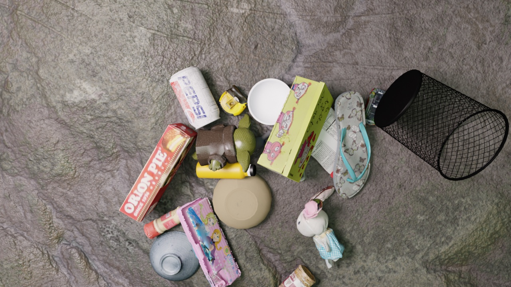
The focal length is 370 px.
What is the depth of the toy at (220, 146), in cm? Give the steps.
Endpoints: (195, 143), (256, 143)
Real size: about 14.2 cm
Size in pixels = 256 - 195 = 61 px
Distance from the camera = focal length * real size / size in pixels = 370 * 14.2 / 61 = 86.1 cm
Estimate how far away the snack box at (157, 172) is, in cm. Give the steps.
Endpoints: (185, 125), (130, 217)
Real size: about 25.8 cm
Size in pixels = sqrt((185 - 130)^2 + (217 - 125)^2) = 107 px
Distance from the camera = focal length * real size / size in pixels = 370 * 25.8 / 107 = 89.2 cm
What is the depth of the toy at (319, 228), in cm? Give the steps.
Endpoints: (318, 192), (330, 268)
Real size: about 19.2 cm
Size in pixels = sqrt((330 - 318)^2 + (268 - 192)^2) = 77 px
Distance from the camera = focal length * real size / size in pixels = 370 * 19.2 / 77 = 92.3 cm
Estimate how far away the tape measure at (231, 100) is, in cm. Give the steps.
Endpoints: (223, 91), (241, 113)
Real size: about 6.7 cm
Size in pixels = sqrt((241 - 223)^2 + (113 - 91)^2) = 28 px
Distance from the camera = focal length * real size / size in pixels = 370 * 6.7 / 28 = 88.5 cm
